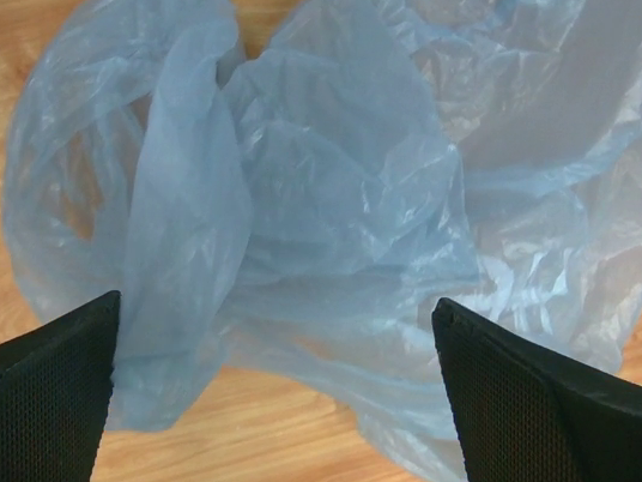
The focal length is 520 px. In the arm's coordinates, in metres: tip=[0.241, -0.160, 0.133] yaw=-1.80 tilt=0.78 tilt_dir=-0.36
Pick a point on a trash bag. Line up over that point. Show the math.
Trash bag: pixel (443, 163)
Going straight down, the gripper lands at: (262, 282)
Error right in the image ≈ 0.055 m
Error up in the image ≈ 0.043 m
Image right, in the arm's axes = (cos(yaw), sin(yaw)) = (cos(-1.80), sin(-1.80)) = (-0.227, -0.974)
Image up, in the arm's axes = (-sin(yaw), cos(yaw)) = (0.974, -0.227)
Move = error right × image right + error up × image up = 0.055 × (-0.227, -0.974) + 0.043 × (0.974, -0.227) = (0.029, -0.063) m
Goal = tip + move = (0.241, -0.160) + (0.029, -0.063) = (0.270, -0.223) m
Distance to move = √(0.029² + (-0.063)²) = 0.069 m
Lined up to begin with (within 0.02 m)? 0.069 ≥ 0.02, so no
